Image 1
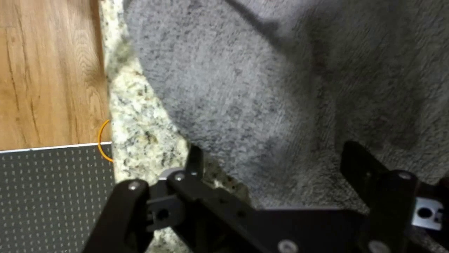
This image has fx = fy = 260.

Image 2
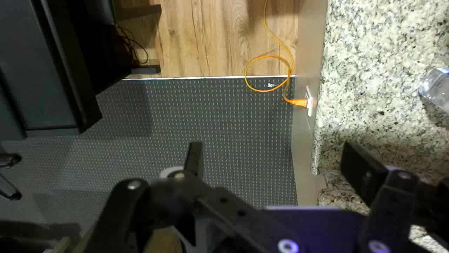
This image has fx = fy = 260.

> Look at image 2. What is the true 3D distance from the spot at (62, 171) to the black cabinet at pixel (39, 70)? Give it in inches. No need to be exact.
60 inches.
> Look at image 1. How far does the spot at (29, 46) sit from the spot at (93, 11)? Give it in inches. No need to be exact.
10 inches.
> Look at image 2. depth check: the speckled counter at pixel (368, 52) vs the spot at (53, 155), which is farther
The spot at (53, 155).
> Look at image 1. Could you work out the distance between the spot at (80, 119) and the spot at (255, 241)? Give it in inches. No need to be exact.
42 inches.
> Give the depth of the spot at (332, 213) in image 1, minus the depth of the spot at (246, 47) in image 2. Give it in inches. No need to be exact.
-50 inches.
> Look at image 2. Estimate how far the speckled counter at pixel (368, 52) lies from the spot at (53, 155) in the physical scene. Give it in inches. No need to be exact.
86 inches.
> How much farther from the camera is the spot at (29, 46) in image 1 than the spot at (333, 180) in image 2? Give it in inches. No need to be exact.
12 inches.
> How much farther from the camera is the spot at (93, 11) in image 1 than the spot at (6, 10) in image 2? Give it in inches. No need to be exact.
9 inches.
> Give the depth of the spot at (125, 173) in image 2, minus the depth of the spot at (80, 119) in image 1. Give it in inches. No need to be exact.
38 inches.
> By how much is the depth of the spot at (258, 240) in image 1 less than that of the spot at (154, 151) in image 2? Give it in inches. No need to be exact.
68 inches.
